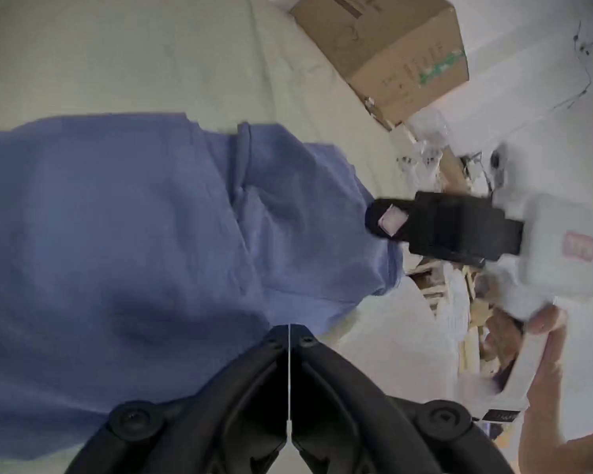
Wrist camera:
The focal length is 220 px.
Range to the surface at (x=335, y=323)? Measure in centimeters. Roughly 19.9 centimeters.
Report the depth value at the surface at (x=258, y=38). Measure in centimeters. About 31.2 centimeters from the camera.
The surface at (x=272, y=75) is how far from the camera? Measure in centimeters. 28.0 centimeters or so.
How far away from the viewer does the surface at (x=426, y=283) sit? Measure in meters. 0.860 meters.
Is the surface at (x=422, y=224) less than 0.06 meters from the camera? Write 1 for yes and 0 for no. 0
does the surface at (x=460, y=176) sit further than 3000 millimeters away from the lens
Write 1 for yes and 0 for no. 0
